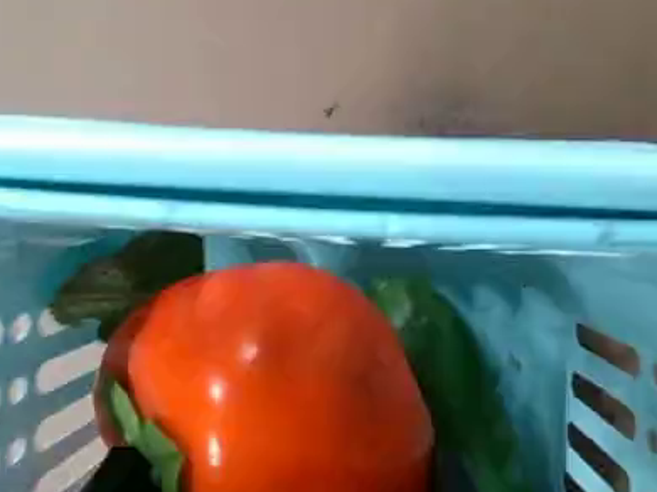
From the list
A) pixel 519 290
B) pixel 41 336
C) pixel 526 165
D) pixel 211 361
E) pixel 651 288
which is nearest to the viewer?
pixel 526 165

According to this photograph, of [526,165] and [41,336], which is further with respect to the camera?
[41,336]

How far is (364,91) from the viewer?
227 mm

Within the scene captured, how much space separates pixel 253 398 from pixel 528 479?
0.419 ft

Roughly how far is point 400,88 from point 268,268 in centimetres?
11.0

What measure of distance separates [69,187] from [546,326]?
0.558 ft

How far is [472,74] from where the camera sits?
0.225 meters

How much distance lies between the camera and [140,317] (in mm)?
144

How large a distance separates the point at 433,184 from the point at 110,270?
0.126 m

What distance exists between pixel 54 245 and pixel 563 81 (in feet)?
0.559

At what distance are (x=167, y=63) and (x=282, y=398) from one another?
0.497ft

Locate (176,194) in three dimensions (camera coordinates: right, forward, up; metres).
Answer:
(-0.021, 0.089, 0.007)

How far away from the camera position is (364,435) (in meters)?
0.127

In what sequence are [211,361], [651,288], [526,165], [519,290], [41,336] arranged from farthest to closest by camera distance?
[519,290]
[41,336]
[651,288]
[211,361]
[526,165]

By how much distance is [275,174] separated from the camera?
0.272 feet

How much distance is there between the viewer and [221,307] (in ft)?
0.432

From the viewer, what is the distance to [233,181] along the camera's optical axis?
0.085 meters

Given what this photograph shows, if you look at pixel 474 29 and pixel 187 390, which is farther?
pixel 474 29

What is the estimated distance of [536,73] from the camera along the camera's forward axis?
0.223m

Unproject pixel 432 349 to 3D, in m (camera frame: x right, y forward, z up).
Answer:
(0.033, 0.207, -0.033)

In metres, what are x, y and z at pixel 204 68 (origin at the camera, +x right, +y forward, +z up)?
(-0.044, 0.230, 0.063)

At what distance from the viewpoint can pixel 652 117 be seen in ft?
0.727
